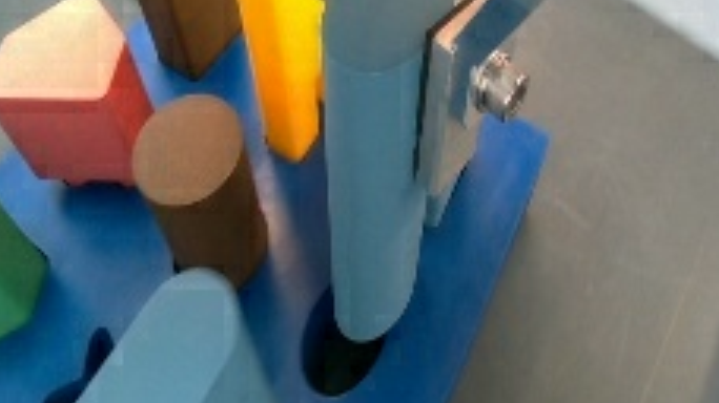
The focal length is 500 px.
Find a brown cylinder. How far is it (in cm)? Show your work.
Location: (190, 162)
Edge pixels: (152, 206), (250, 181)
Size in pixels = √((250 − 152)² + (206 − 181)²) = 101 px
Real size ≈ 3.5 cm
Depth = focal length × real size / size in pixels = 500 × 3.5 / 101 = 17.3 cm
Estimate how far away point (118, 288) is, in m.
0.214
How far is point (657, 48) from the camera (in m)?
0.343
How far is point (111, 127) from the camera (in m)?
0.203
